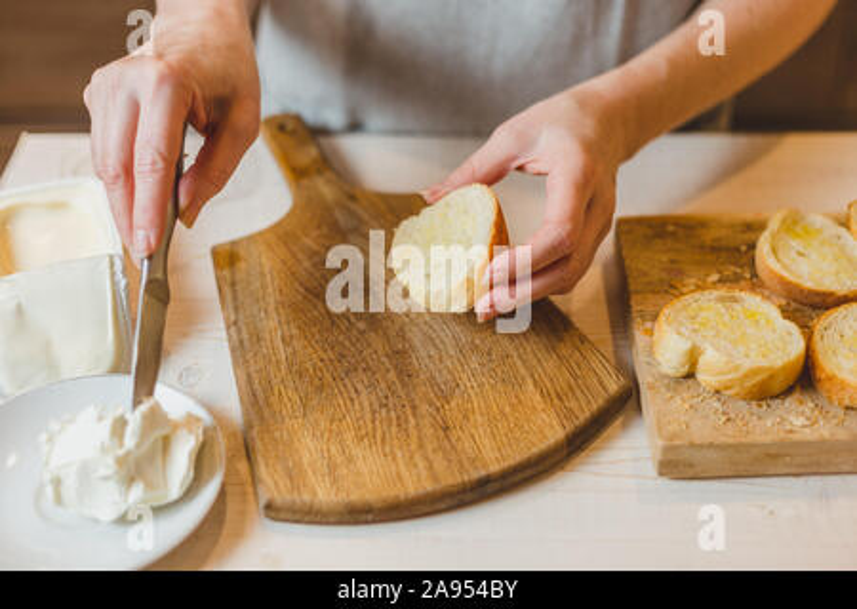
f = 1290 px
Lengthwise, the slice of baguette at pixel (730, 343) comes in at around 3.4 inches.
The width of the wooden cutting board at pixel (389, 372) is 8.7 inches.
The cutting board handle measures 1.2 inches across.
